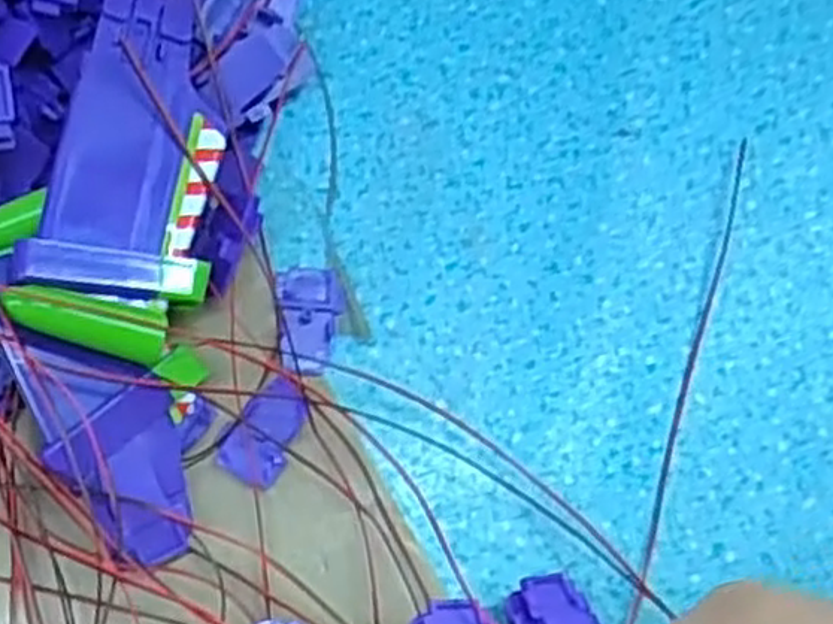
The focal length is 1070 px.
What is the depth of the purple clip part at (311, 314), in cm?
26.9
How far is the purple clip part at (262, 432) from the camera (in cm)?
26.1
